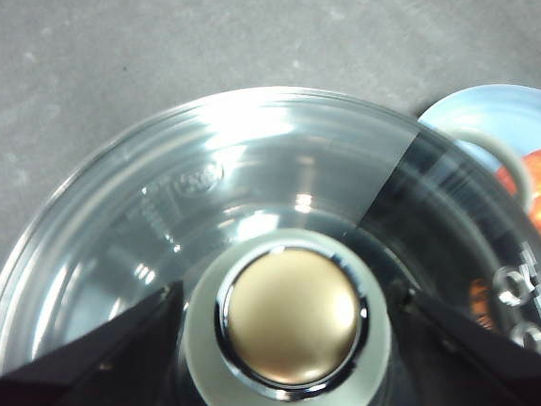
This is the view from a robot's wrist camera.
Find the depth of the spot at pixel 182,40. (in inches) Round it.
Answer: Around 17 in.
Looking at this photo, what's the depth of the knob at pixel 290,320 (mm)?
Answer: Somewhere near 126 mm.
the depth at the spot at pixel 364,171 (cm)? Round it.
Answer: Approximately 23 cm.
